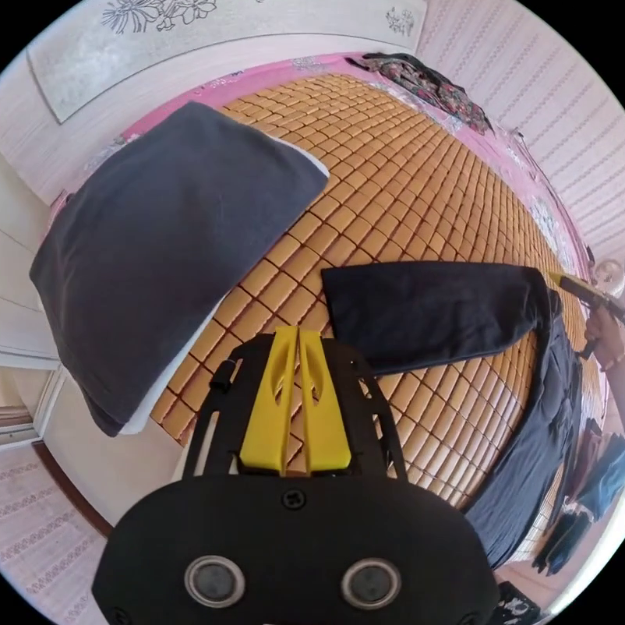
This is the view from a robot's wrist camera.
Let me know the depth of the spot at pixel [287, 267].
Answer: 22.3 centimetres
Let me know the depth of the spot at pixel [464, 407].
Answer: 22.2 centimetres
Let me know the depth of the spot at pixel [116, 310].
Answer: 12.8 centimetres
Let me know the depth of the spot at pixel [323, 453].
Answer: 6.0 centimetres
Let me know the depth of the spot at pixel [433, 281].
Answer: 25.0 centimetres
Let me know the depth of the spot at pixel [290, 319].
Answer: 21.0 centimetres
